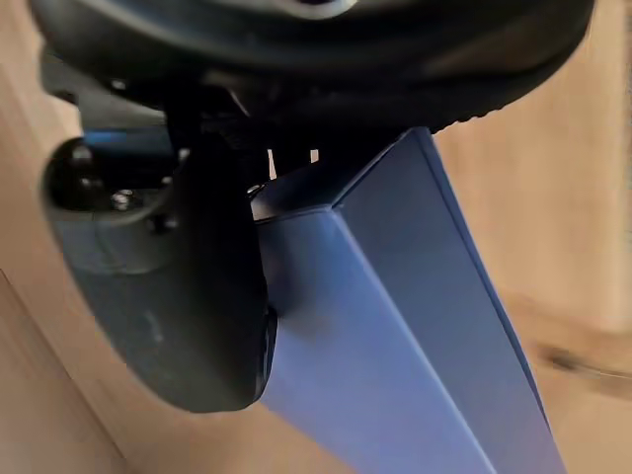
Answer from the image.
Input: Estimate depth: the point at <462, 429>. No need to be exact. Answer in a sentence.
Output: The distance from the camera to the point at <462, 429> is 4 inches.
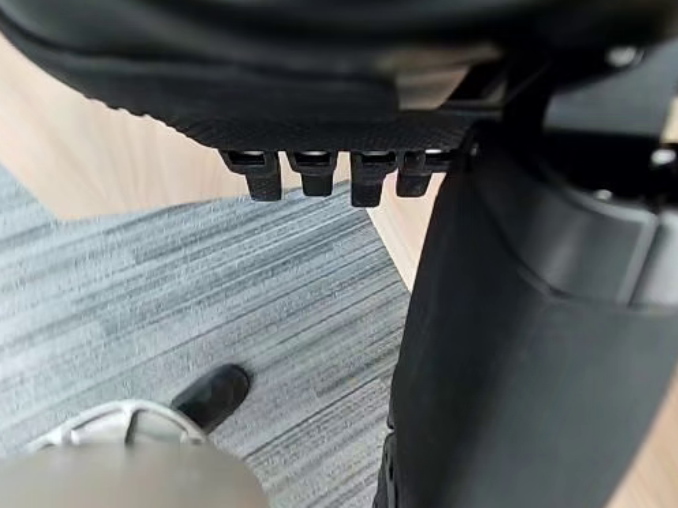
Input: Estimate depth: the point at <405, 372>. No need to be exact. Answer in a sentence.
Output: The distance from the camera to the point at <405, 372> is 3 inches.
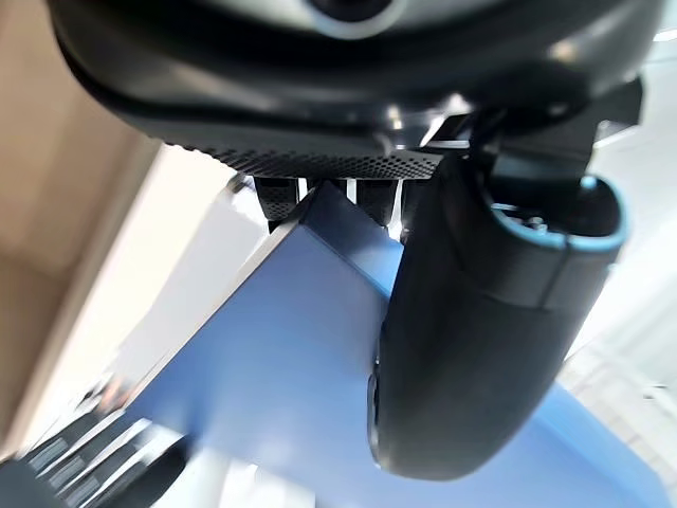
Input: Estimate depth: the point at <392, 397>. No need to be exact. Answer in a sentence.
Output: The distance from the camera to the point at <392, 397> is 3 inches.
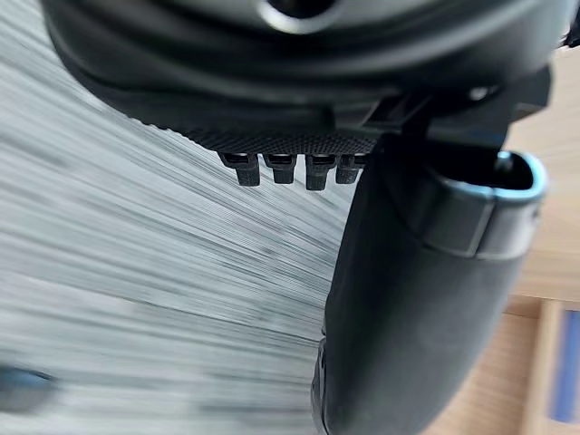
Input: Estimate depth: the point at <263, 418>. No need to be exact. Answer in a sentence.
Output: The distance from the camera to the point at <263, 418> is 28 inches.
